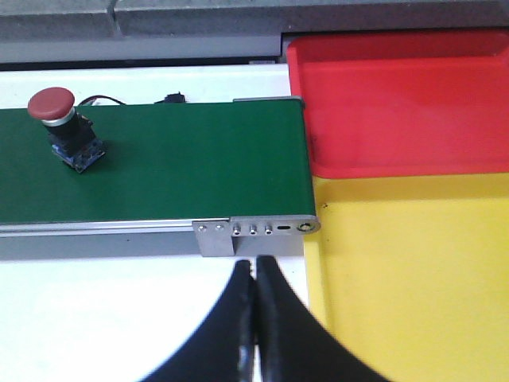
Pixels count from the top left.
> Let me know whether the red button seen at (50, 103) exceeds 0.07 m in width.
No
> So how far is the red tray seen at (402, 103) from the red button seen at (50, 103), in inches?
About 16 in
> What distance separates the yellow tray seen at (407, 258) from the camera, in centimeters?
About 38 cm
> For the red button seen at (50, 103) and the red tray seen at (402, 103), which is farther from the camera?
The red tray
